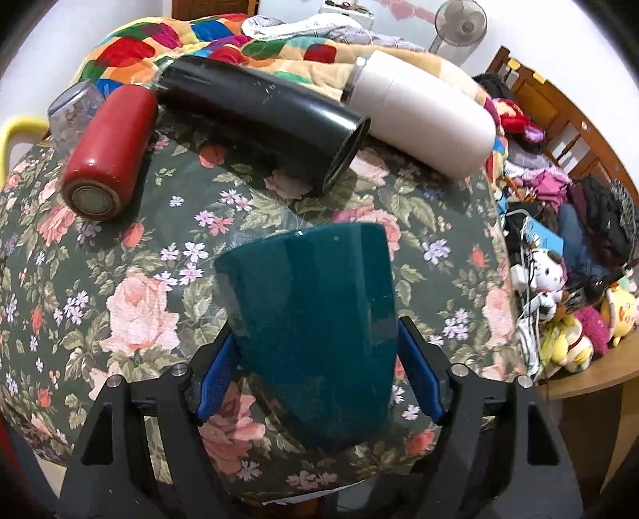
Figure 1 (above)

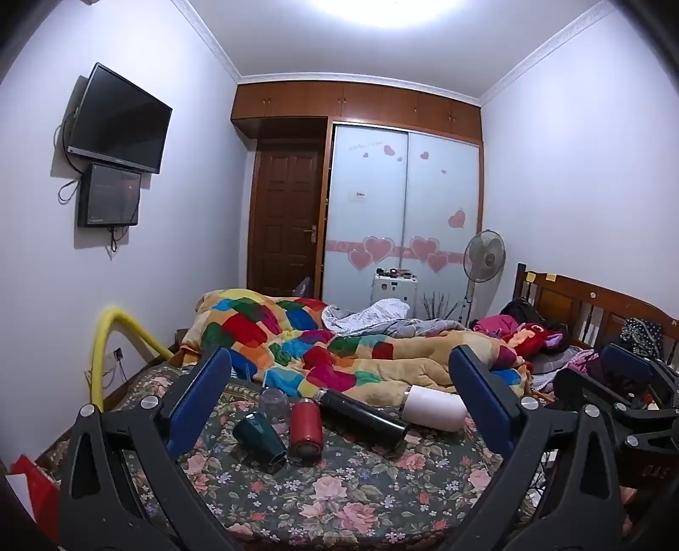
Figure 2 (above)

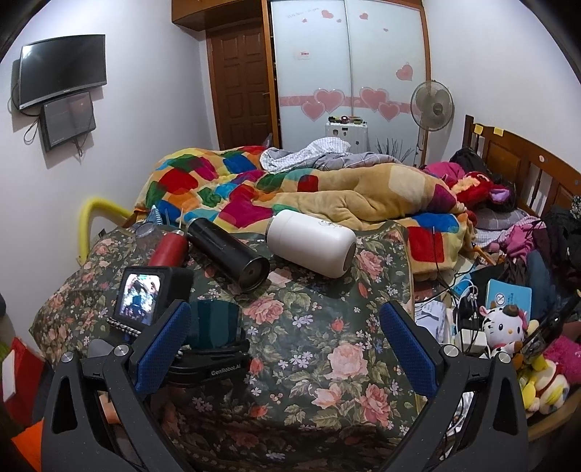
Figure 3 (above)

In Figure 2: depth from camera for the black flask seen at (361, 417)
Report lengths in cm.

45.5

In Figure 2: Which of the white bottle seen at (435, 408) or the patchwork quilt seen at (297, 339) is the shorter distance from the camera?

white bottle

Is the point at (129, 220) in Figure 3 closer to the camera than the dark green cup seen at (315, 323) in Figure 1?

no

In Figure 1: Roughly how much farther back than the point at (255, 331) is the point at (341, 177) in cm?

11.5

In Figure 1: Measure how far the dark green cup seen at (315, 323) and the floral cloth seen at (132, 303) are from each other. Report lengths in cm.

12.8

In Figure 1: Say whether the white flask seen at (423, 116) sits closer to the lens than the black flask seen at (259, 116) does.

no

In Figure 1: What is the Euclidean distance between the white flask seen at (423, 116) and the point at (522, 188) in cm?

90.6

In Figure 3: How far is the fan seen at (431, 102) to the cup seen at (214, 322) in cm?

191.5

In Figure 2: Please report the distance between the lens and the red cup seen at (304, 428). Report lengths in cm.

41.5

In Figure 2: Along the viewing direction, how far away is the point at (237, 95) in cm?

213.9

